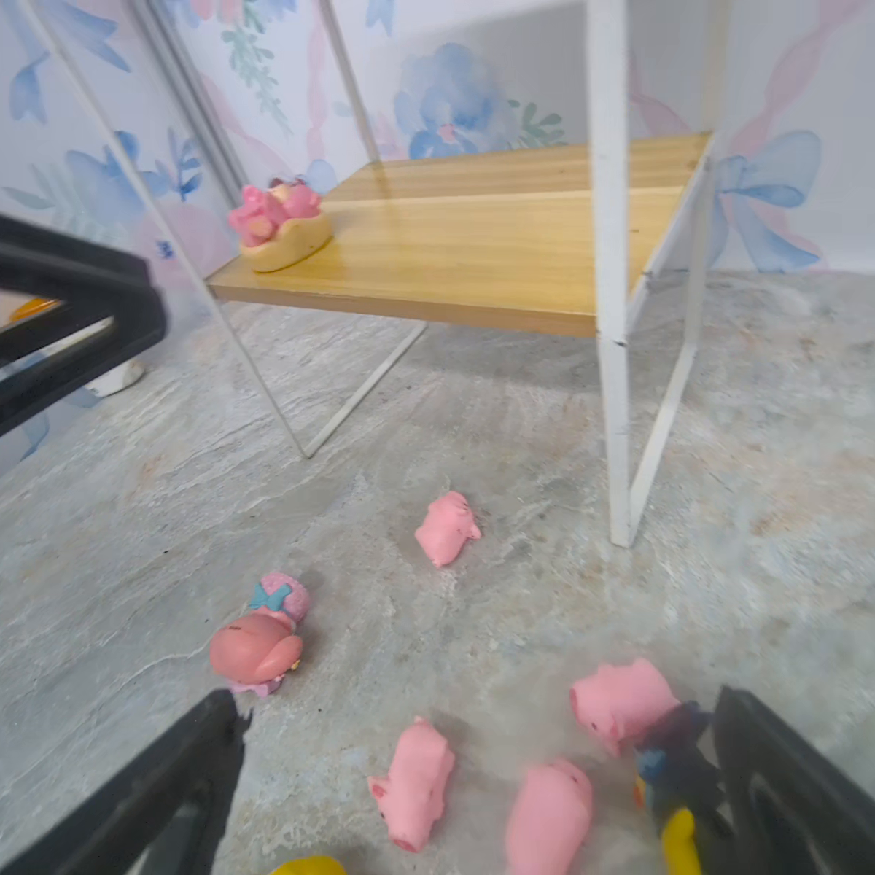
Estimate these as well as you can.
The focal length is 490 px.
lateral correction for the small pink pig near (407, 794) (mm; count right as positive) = -36
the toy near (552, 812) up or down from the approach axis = down
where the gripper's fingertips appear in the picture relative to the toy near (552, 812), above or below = above
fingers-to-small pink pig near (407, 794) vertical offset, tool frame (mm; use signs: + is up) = -142
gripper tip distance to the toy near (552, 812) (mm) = 149
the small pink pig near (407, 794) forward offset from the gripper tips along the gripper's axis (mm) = 67
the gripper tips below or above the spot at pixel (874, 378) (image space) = below
